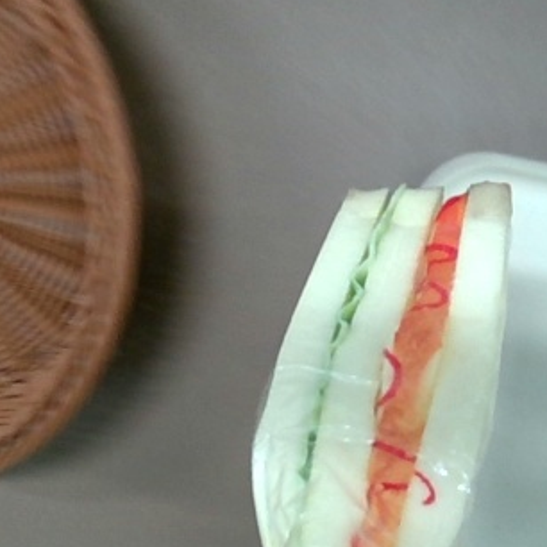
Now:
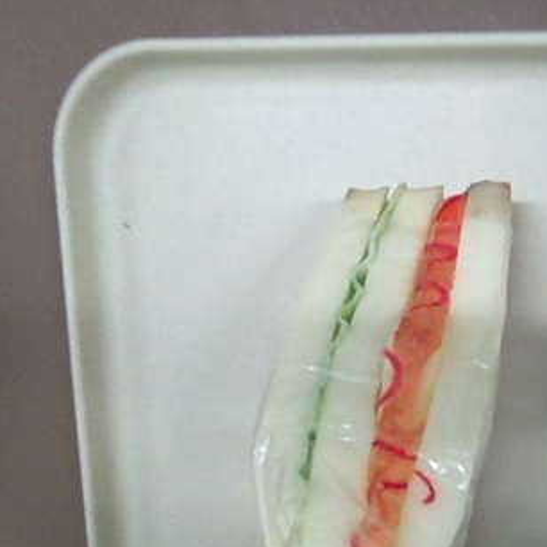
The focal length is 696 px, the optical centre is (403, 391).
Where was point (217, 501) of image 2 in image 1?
hidden
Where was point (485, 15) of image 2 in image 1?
out of view
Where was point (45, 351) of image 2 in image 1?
hidden
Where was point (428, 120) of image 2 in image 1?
out of view
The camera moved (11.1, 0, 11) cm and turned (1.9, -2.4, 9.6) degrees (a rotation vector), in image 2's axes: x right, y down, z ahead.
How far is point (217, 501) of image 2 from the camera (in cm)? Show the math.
Same point in image 1: hidden, so can't triangulate
Estimated depth ≈ 24.0 cm
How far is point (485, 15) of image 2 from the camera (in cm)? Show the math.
Same point in image 1: out of view, so can't triangulate
Estimated depth ≈ 19.2 cm
